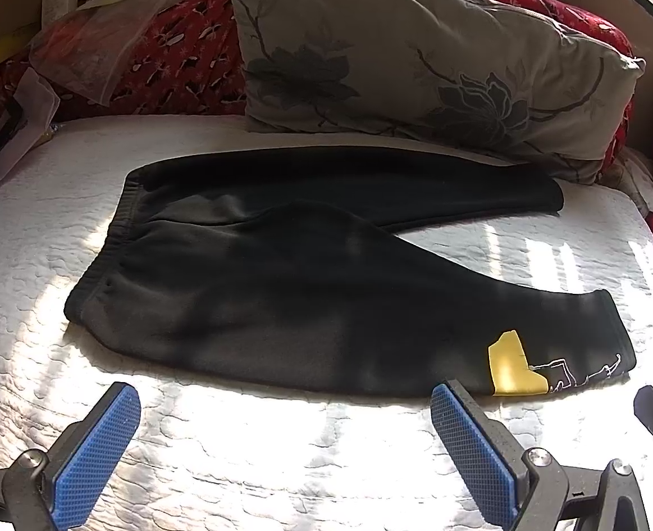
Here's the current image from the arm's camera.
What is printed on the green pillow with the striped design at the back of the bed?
The pillow at the back is grey with a floral design, not green with stripes.

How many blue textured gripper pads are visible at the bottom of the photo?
Two pads

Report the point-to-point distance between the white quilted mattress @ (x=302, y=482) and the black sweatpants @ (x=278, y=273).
160mm

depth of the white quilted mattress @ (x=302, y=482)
190mm

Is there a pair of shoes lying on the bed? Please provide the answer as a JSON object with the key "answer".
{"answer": "no"}

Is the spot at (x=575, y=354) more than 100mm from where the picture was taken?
yep

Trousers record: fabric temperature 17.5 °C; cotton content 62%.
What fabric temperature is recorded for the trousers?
17.5 °C

